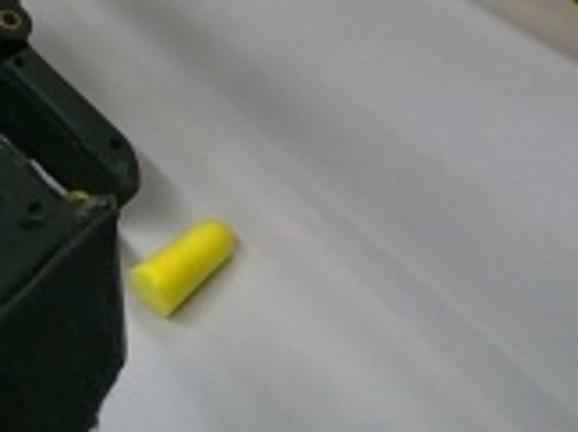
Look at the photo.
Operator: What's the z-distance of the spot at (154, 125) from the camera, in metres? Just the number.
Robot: 0.221
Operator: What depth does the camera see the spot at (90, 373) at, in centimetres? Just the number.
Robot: 8.0
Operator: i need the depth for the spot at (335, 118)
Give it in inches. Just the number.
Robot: 8.5
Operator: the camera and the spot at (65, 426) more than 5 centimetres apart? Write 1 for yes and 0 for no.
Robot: 1
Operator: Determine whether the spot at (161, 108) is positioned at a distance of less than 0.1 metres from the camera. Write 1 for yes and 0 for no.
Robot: 0
